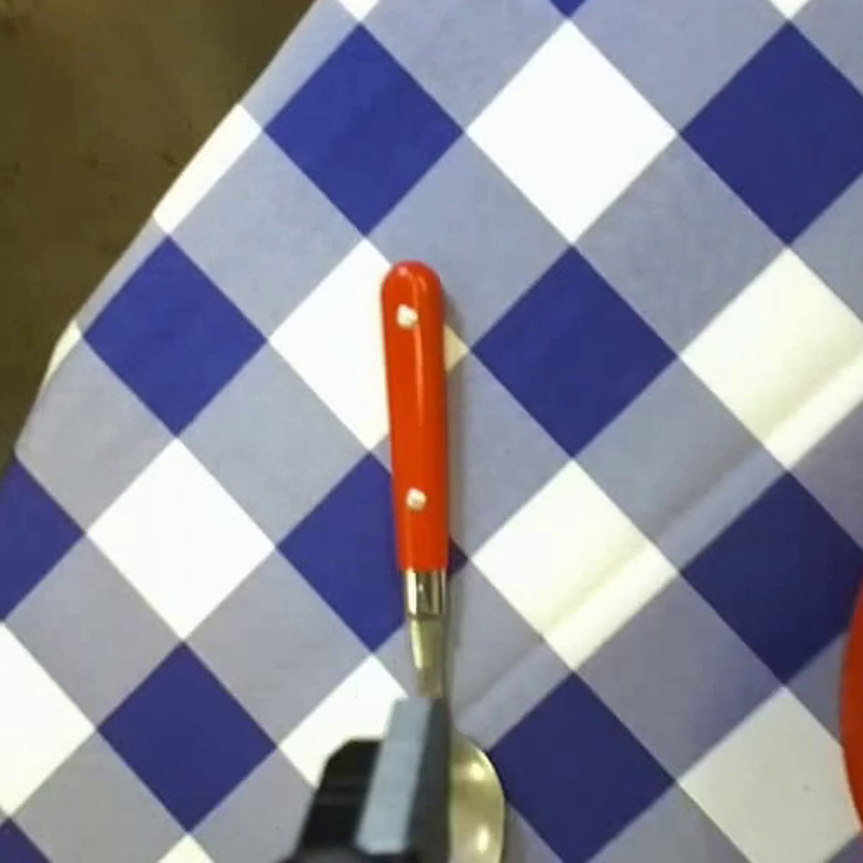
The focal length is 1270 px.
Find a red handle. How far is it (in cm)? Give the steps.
Position in the image: (408, 287)
Opposite edges: (410, 262), (421, 569)
Apparent size = sqrt((421 - 410)^2 + (569 - 262)^2) = 307 px
Actual size: about 8.5 cm
Distance = focal length * actual size / apparent size = 1270 * 8.5 / 307 = 35.2 cm
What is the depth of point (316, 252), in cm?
35.8
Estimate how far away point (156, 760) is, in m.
0.384
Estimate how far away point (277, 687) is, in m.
0.374
